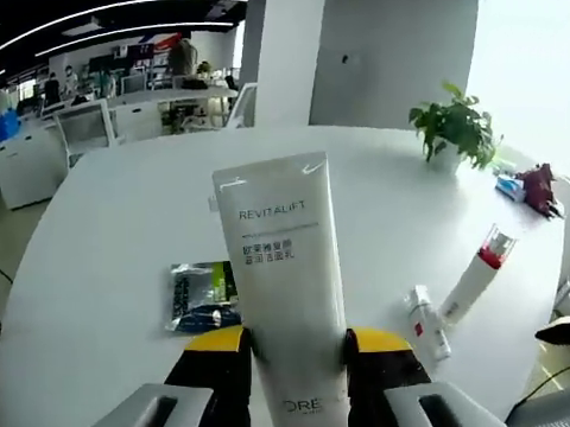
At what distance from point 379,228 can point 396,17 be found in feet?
9.910

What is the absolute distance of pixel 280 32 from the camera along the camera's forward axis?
7.302 feet

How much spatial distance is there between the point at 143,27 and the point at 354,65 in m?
3.918

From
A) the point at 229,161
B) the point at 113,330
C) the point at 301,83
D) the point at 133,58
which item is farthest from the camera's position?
the point at 133,58

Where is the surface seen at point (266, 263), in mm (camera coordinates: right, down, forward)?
(-7, 18, 90)

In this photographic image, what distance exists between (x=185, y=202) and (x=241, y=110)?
1594mm

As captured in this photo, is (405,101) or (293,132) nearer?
(293,132)

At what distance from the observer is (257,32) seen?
2.240m

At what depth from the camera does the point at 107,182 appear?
0.561m

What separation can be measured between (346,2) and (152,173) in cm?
370.7

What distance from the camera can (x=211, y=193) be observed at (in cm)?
54.2

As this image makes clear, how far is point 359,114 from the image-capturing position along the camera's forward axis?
9.727 feet

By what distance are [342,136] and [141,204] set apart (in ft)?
2.832

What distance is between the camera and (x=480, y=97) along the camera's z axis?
63.93 inches

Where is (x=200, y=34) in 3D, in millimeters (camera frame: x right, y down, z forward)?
(-1826, -3747, 4089)

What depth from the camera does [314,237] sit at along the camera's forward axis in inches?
3.55

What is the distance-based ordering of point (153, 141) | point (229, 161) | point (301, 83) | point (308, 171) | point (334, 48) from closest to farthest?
point (308, 171) < point (229, 161) < point (153, 141) < point (301, 83) < point (334, 48)

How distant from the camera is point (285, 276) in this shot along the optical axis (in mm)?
90

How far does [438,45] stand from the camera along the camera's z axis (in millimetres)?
1769

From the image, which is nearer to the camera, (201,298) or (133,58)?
(201,298)

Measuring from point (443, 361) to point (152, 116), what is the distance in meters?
2.393

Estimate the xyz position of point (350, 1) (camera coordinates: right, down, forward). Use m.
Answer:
(0.886, -2.981, 2.498)

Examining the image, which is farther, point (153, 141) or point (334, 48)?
point (334, 48)
